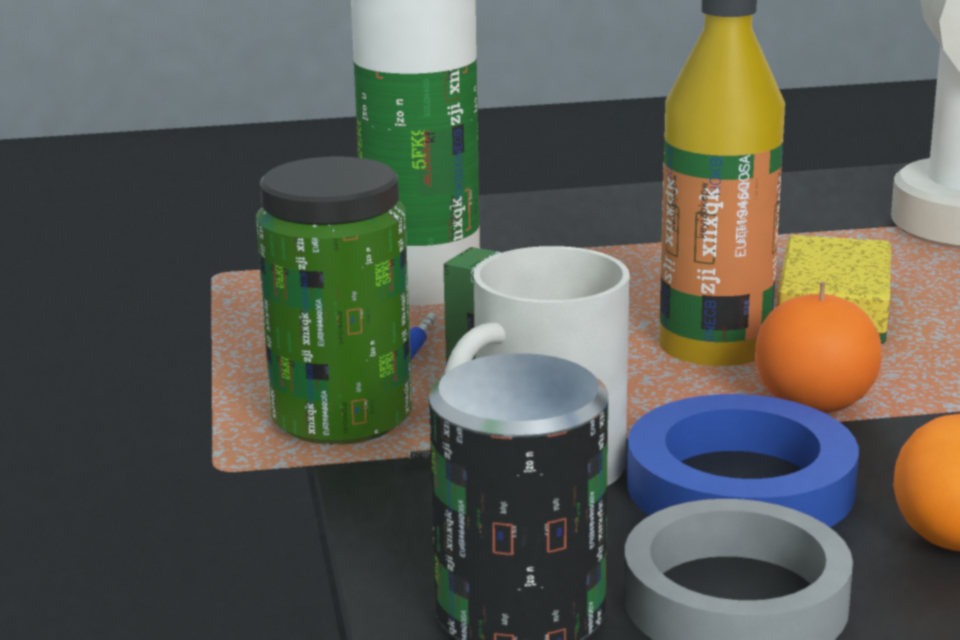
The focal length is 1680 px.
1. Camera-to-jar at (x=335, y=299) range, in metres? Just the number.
0.850
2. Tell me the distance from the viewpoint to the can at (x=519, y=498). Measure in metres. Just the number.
0.672
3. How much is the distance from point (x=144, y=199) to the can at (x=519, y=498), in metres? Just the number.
3.275
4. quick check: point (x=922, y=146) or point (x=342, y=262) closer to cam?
point (x=342, y=262)
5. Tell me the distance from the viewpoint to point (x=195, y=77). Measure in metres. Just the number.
4.325
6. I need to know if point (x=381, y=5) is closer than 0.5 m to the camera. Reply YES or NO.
NO
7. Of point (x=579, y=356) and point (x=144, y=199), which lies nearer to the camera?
point (x=579, y=356)
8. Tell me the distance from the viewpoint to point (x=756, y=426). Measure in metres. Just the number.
0.867
